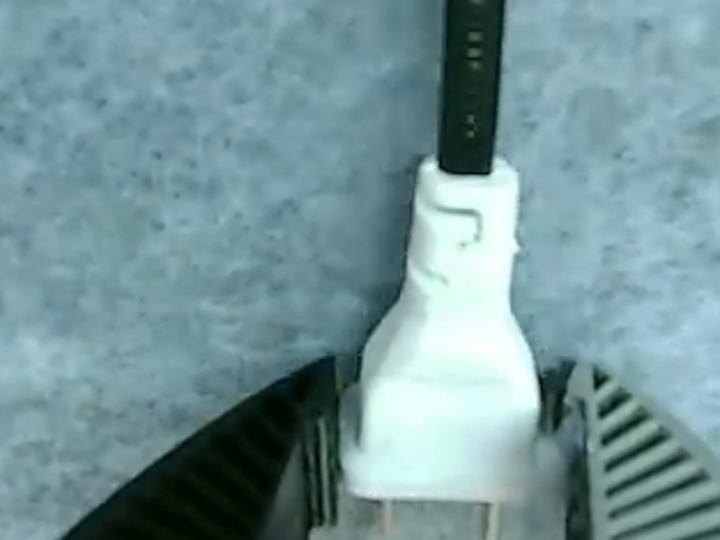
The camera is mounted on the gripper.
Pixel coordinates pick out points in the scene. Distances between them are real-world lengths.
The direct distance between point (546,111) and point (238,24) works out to 31 mm.
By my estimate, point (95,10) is 98 mm from the camera.
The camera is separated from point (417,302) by 110 mm.
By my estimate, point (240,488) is 106 mm from the camera.
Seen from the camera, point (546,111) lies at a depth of 102 mm.
